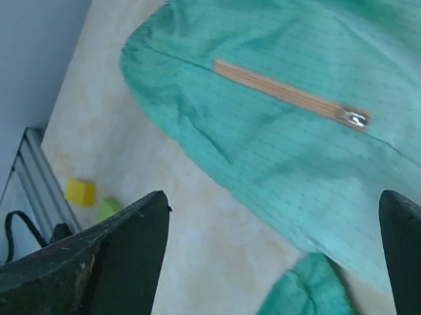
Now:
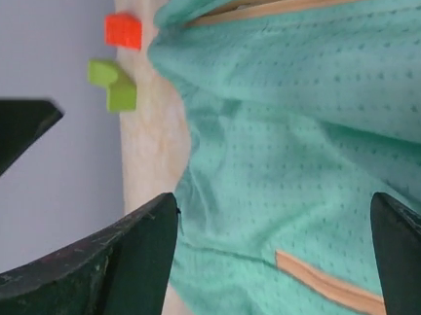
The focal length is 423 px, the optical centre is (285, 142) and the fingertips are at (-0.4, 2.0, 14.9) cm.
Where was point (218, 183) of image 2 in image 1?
[192, 7]
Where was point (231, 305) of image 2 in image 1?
[167, 95]
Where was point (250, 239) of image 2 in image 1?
[204, 44]
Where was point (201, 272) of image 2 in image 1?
[153, 68]
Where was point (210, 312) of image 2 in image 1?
[149, 97]
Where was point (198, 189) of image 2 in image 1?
[174, 9]
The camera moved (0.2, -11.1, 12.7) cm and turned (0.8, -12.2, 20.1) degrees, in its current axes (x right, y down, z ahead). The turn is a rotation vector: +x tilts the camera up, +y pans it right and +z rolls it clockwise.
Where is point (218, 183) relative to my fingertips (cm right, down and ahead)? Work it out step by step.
Match in image 1: (192, 7)
Lens distortion: small
Without the rotation = (192, 7) rotated by (-0.8, 12.2, -20.1) degrees = (244, 41)
Parallax in y = 41 - 183 = -142 px
Pixels from centre = 41 - 142 = -101 px
Depth = (focal length * move down - pixels from centre * move ahead) / parallax = (423 * (-11.1) - (-101) * 12.7) / (-142) = (-4695.3 - (-1282.7)) / (-142) = -3412.6 / (-142) = 24.0 cm
Right of the camera = (x - centre x) * depth / focal length = (218 - 285) * 24.0 / 423 = -3.8 cm
Down from the camera = (y - centre y) * depth / focal length = (183 - 142) * 24.0 / 423 = 2.3 cm
From the fingertips = (right, down, depth) - fingertips = (-3.8, 2.3, 24.0) - (-0.4, 2.0, 14.9) = (-3.4, 0.3, 9.1) cm
Would the fingertips close on that exact spot? no
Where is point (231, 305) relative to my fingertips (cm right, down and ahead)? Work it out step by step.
Match in image 1: (167, 95)
Lens distortion: small
Without the rotation = (167, 95) rotated by (-0.8, 12.2, -20.1) degrees = (251, 129)
Parallax in y = 129 - 305 = -176 px
Pixels from centre = 129 - 142 = -13 px
Depth = (focal length * move down - pixels from centre * move ahead) / parallax = (423 * (-11.1) - (-13) * 12.7) / (-176) = (-4695.3 - (-165.1)) / (-176) = -4530.2 / (-176) = 25.7 cm
Right of the camera: about -3.3 cm
Down from the camera: about 10.1 cm
From the fingertips = (right, down, depth) - fingertips = (-3.3, 10.1, 25.7) - (-0.4, 2.0, 14.9) = (-2.9, 8.1, 10.8) cm
Would the fingertips close on that exact spot? no
